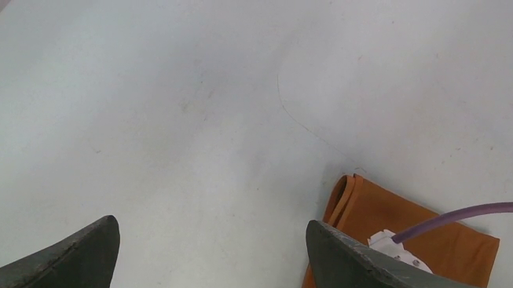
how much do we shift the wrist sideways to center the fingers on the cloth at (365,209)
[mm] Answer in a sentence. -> Taken left-right from the claw, the cloth at (365,209) is located 173 mm right.
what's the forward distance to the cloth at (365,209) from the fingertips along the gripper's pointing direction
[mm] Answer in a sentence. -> Ignoring sideways offset, the cloth at (365,209) is ahead of the fingertips along the approach axis by 142 mm.
